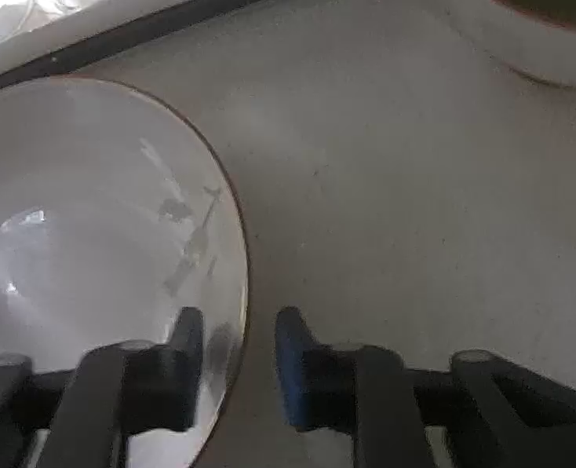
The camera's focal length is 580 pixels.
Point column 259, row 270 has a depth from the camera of 20.5 centimeters.
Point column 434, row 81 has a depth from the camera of 22.2 centimeters.
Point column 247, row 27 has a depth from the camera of 25.2 centimeters.
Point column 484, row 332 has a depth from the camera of 18.2 centimeters.
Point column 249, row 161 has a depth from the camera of 22.3 centimeters.
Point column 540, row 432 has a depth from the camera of 6.7 centimeters.
